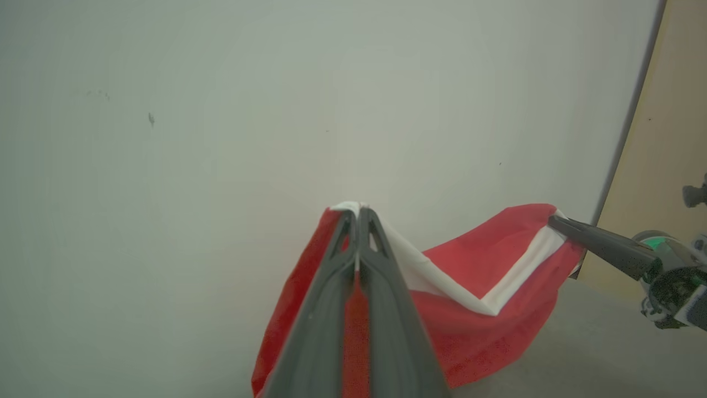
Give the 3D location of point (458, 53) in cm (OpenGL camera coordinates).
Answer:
(16.8, 23.5, -43.9)

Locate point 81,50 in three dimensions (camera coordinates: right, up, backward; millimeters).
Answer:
(-207, 114, -197)

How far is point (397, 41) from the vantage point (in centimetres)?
35.8

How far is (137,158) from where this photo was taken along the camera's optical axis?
229mm

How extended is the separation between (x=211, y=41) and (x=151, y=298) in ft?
0.818

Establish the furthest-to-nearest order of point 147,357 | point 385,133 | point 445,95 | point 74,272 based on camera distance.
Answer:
point 445,95 → point 385,133 → point 147,357 → point 74,272

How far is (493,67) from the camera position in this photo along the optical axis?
0.514 m

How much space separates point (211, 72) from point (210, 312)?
244 millimetres

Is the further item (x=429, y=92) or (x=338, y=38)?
(x=429, y=92)

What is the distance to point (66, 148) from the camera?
0.660 feet

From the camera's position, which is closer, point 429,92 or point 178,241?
point 178,241

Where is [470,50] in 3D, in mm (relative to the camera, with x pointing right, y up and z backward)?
(201, 256, -471)

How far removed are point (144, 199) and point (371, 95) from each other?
0.898ft

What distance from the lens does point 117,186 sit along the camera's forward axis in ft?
0.734

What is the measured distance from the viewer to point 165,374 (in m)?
0.272

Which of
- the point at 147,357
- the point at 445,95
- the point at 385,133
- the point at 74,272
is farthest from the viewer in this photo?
the point at 445,95

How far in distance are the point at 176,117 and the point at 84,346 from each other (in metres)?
0.225

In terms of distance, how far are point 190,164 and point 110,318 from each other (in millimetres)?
162

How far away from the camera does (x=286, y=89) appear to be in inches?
11.40

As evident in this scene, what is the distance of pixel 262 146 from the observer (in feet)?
0.940

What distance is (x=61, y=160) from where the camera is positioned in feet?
0.658

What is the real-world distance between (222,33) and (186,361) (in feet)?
1.109

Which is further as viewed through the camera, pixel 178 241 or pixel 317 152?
pixel 317 152
